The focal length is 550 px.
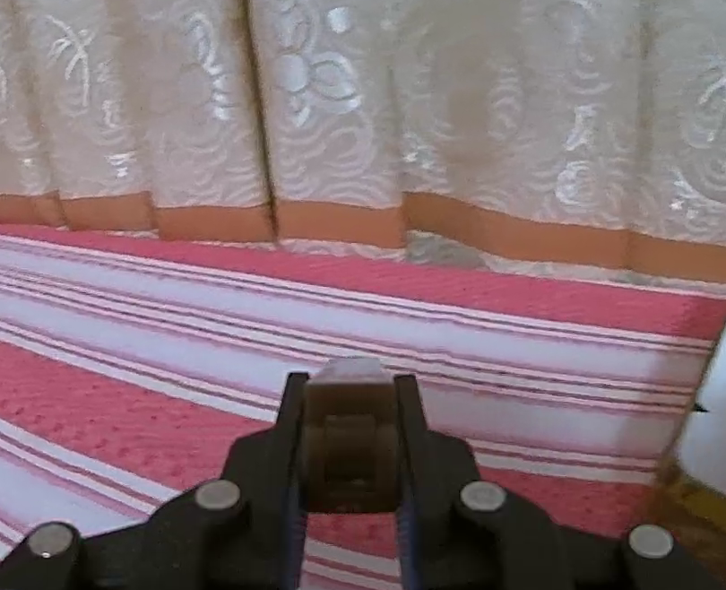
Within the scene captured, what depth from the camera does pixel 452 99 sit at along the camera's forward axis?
12.98 inches

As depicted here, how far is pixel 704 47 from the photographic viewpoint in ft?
0.866

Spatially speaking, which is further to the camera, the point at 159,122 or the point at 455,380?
the point at 159,122

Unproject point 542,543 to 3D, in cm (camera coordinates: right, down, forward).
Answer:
(2.5, 3.5, 6.8)

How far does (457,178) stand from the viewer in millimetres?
356

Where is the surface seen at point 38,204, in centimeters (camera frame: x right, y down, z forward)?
(-28.1, -7.4, 41.2)

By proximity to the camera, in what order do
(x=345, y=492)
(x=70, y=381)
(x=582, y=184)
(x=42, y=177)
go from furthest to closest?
(x=42, y=177), (x=582, y=184), (x=70, y=381), (x=345, y=492)

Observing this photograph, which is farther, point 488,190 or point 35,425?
point 488,190

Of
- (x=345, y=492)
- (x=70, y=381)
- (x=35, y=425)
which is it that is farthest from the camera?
(x=70, y=381)

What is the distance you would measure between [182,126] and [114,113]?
0.065 meters

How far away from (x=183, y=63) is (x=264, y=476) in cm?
30.9

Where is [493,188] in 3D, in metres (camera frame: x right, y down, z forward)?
(0.086, -0.069, 0.347)

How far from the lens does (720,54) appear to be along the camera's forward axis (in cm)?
26.1

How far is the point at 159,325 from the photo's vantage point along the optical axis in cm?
30.7

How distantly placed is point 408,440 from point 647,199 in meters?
0.311

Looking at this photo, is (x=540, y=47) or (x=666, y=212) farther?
(x=666, y=212)

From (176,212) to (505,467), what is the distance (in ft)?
0.957

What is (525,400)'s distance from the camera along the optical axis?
25.8 cm

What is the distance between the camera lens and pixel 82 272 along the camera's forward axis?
1.165 feet

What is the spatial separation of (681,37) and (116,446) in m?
0.383

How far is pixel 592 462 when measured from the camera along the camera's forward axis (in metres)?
0.222

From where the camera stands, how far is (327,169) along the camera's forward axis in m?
0.343

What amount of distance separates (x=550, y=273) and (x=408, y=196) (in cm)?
11.3
